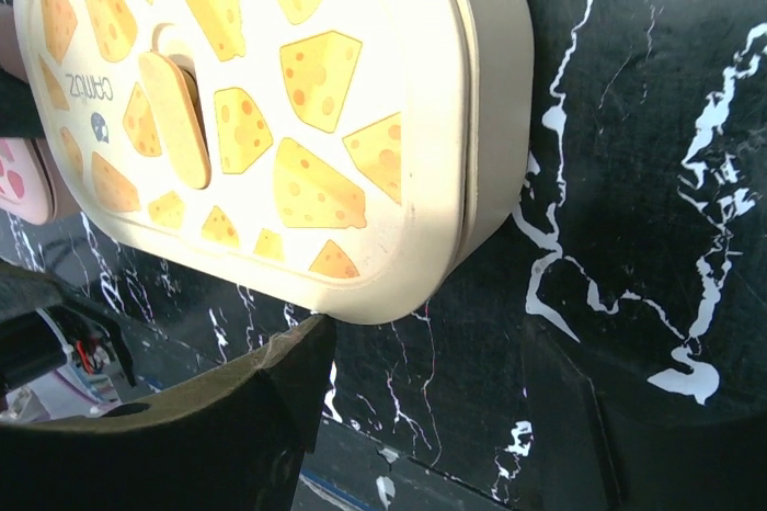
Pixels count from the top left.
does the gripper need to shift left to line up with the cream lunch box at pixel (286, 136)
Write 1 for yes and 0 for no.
1
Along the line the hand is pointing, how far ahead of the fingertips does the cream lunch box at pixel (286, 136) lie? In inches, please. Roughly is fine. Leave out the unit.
1
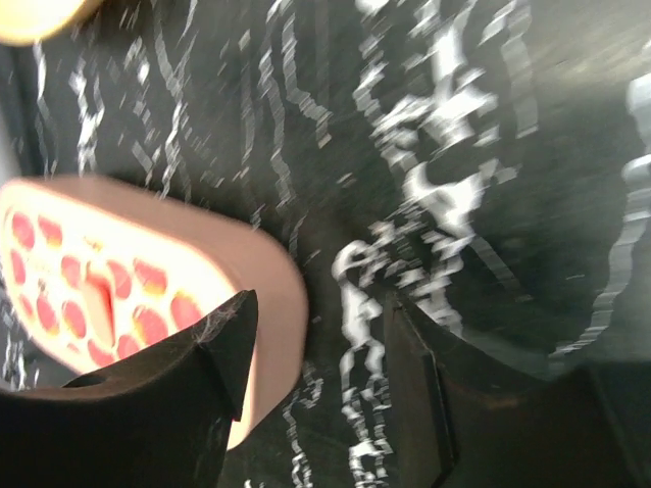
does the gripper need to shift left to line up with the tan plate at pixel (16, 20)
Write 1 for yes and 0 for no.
1
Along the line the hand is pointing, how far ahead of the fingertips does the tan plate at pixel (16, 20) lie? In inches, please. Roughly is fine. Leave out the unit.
6
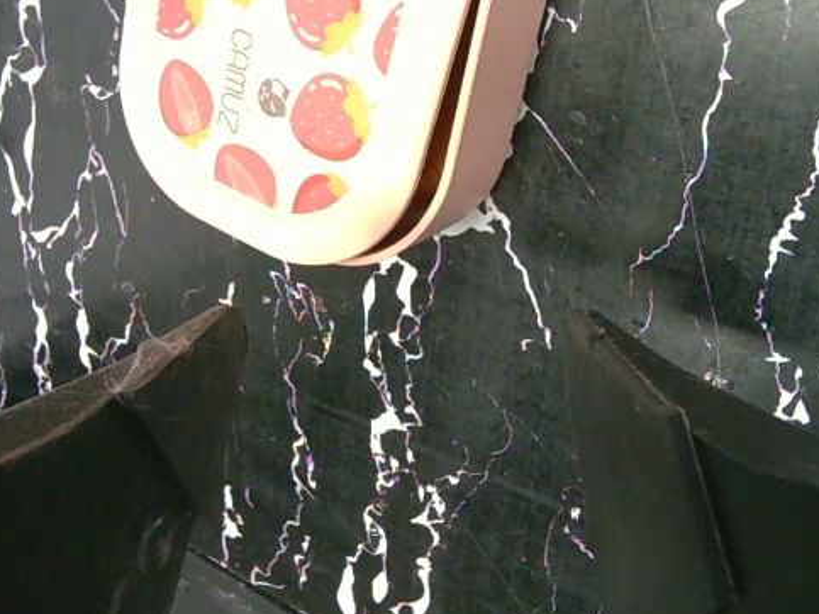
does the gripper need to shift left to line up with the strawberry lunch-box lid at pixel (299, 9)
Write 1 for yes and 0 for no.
1
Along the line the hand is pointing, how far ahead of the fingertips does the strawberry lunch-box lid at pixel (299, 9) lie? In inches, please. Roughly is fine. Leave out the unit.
3
